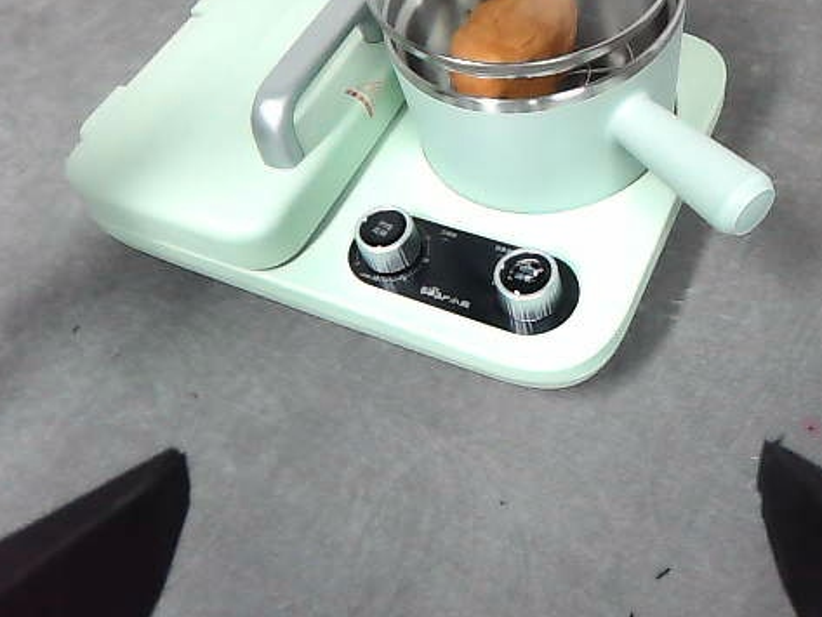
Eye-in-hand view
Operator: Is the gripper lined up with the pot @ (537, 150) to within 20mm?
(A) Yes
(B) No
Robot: B
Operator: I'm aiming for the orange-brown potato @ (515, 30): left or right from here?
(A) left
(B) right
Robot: B
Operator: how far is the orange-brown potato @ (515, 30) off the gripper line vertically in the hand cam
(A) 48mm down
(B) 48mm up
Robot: B
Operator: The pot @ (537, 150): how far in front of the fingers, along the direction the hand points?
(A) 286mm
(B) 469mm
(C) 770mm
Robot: A
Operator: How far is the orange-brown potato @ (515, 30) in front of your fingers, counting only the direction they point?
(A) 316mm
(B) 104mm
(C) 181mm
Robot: A
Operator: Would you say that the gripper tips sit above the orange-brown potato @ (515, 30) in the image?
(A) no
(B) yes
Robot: A
